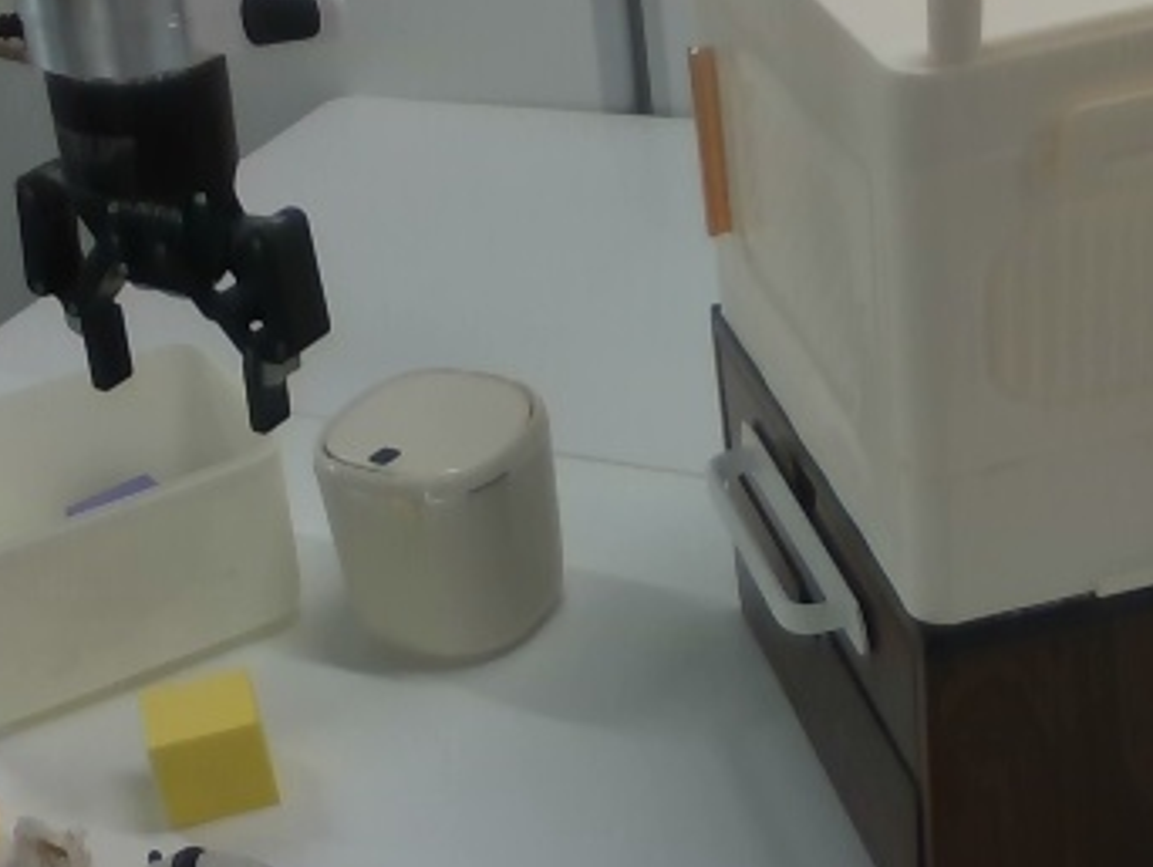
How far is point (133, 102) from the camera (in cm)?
82.4
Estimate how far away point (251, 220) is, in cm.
86.2
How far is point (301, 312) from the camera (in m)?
0.888
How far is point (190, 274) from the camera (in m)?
0.875
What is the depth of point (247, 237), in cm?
85.4
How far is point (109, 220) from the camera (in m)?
0.892
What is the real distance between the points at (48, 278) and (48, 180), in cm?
4.6
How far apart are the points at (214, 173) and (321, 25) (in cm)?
7.7
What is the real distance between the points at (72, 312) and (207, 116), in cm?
13.4
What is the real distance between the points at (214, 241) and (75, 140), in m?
0.069
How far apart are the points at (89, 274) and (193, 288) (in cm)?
6.0
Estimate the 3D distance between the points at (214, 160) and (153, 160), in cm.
2.8
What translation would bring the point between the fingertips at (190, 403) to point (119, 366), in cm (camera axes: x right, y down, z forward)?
-3.6, -1.9, 1.7
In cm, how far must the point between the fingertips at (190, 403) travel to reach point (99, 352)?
4.8
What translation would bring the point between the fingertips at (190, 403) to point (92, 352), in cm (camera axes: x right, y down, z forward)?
-4.5, -2.3, 0.0
